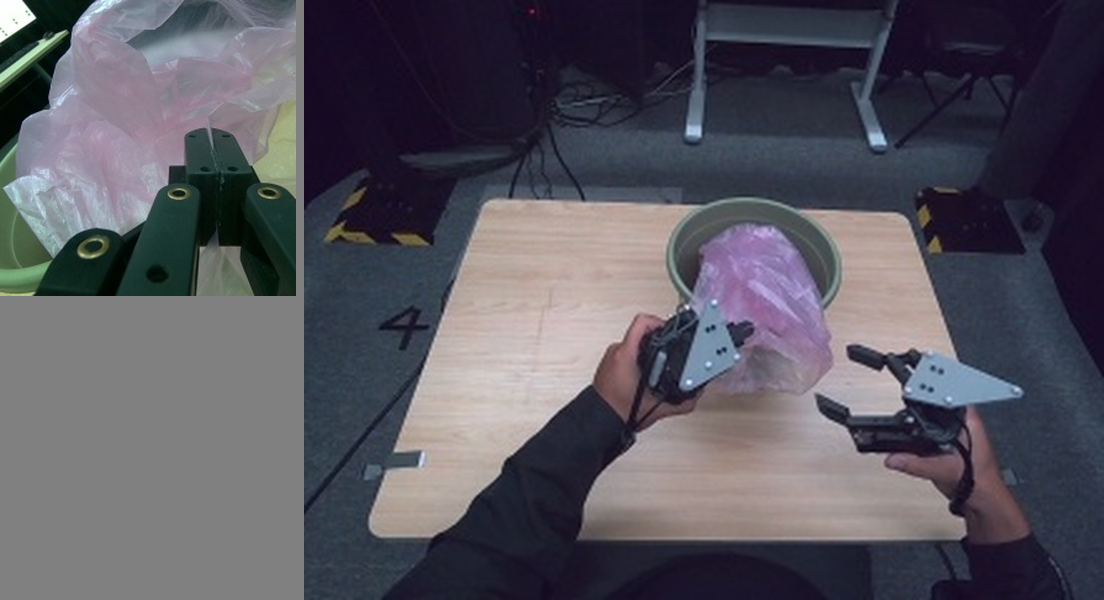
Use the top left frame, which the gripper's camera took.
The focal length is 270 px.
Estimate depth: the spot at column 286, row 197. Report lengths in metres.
About 0.066 metres.
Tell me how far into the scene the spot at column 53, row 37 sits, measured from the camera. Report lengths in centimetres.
About 169.1 centimetres.
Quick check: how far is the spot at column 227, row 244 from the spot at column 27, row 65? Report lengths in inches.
About 66.4 inches.
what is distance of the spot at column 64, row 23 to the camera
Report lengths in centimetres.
About 212.7 centimetres.
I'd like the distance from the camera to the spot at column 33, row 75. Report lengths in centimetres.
About 200.4 centimetres.
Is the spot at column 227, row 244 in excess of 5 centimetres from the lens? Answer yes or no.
Yes.
